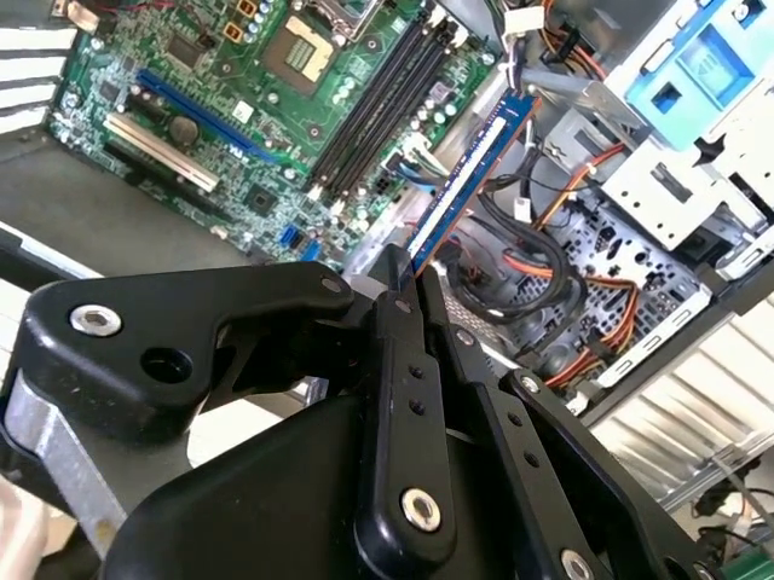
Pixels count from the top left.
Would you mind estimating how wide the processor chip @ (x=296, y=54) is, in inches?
roughly 1.7 in
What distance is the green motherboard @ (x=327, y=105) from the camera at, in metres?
Approximately 0.358 m.
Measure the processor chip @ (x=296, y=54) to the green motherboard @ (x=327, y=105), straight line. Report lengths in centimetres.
Around 4.0 cm, point to point.
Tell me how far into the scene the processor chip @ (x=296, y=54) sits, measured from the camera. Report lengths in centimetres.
I'd say 34.1 cm.
